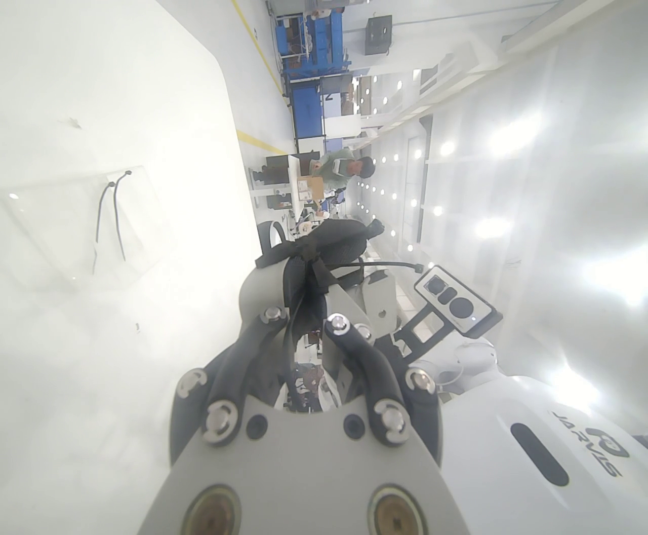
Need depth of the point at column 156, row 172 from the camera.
0.31 m.
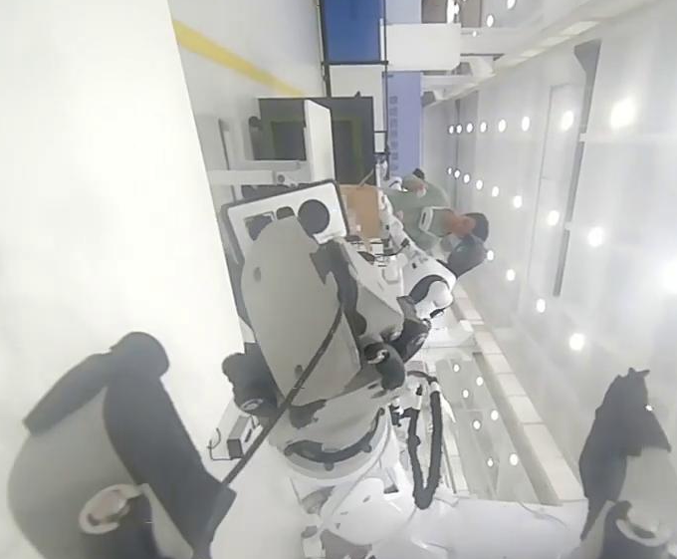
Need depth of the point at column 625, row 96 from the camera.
5.24 m.
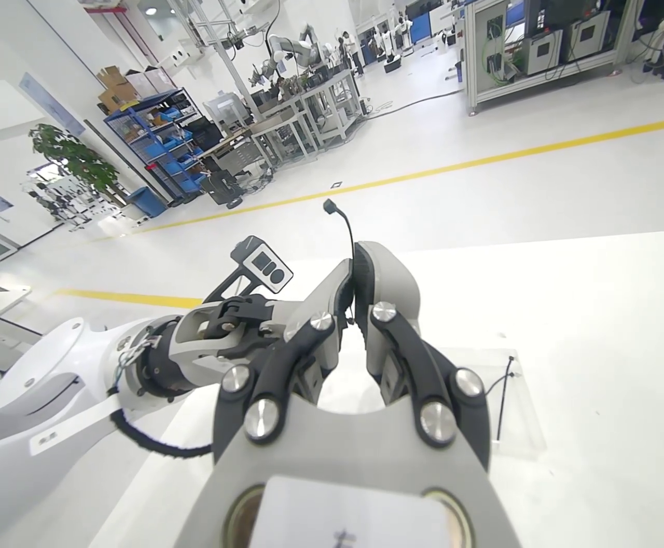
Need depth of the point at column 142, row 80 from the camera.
3.86 m.
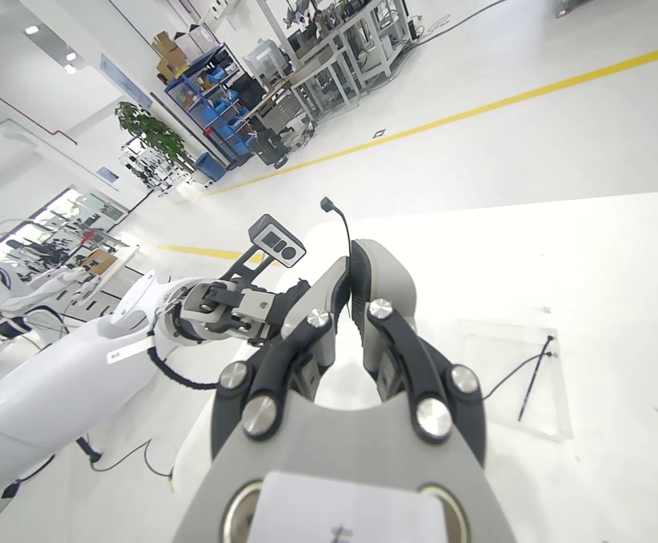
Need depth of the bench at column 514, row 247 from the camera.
0.34 m.
